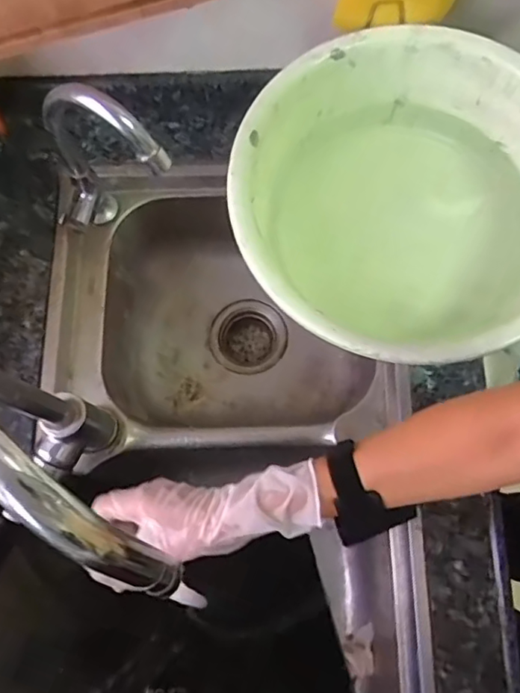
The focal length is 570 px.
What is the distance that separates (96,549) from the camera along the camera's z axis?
29.0cm

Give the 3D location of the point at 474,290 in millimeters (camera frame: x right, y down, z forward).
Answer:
(230, -60, 591)

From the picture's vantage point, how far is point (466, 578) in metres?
0.545

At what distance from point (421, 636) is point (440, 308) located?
0.325 metres

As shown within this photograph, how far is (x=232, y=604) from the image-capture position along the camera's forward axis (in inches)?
24.47

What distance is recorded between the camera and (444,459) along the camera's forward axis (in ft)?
1.336

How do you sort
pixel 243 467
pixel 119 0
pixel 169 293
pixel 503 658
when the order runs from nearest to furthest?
1. pixel 119 0
2. pixel 503 658
3. pixel 243 467
4. pixel 169 293

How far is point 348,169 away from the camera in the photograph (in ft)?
2.071

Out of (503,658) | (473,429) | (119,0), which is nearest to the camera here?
(473,429)

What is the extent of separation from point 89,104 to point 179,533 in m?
0.339

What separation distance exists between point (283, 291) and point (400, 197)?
229 mm

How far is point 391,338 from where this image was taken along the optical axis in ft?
1.913

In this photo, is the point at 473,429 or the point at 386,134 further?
the point at 386,134

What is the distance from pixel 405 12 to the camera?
539mm

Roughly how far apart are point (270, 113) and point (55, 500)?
408 mm

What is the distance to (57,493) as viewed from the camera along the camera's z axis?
28.1 centimetres

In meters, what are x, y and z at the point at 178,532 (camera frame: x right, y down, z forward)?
(-0.063, 0.147, 0.455)

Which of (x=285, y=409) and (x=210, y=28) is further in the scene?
(x=285, y=409)

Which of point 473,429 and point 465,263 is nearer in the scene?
point 473,429

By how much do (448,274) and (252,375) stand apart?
29.5 centimetres

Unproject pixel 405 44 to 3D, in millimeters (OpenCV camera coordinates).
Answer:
(147, -303, 556)

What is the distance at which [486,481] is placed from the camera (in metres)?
0.403
